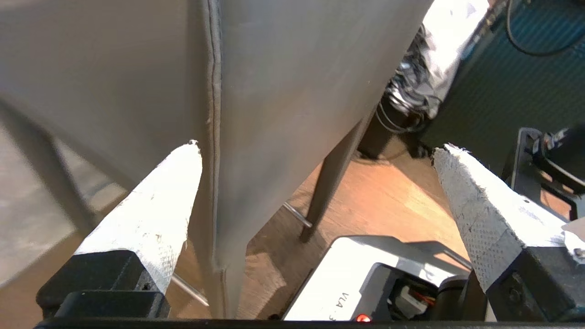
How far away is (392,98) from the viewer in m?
0.956

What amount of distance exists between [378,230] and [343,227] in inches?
4.92

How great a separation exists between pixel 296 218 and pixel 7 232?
746mm

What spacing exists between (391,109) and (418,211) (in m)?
0.398

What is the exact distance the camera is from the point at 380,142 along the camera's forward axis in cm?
105.4

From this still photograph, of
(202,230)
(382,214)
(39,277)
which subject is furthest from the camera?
(382,214)

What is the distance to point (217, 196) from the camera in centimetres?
18.0

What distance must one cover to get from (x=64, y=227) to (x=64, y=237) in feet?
0.092

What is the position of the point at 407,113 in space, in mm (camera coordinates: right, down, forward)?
(379, -183, 980)

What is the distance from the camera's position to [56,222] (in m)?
0.764

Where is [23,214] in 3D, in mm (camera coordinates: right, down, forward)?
(-696, 119, 756)

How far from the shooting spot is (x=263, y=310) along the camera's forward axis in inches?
29.57

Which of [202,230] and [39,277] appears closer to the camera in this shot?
[202,230]

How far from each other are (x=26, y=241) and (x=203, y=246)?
0.770 meters

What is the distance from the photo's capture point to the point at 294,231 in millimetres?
917

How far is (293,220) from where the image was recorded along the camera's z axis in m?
0.941

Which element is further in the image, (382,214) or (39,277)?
(382,214)

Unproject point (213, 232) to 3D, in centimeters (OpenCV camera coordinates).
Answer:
(-5.6, 4.4, 20.6)

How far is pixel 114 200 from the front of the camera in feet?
2.765

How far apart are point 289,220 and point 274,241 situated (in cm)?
9.1

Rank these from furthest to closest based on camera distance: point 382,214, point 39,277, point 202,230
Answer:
1. point 382,214
2. point 39,277
3. point 202,230

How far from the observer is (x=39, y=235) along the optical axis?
0.735m
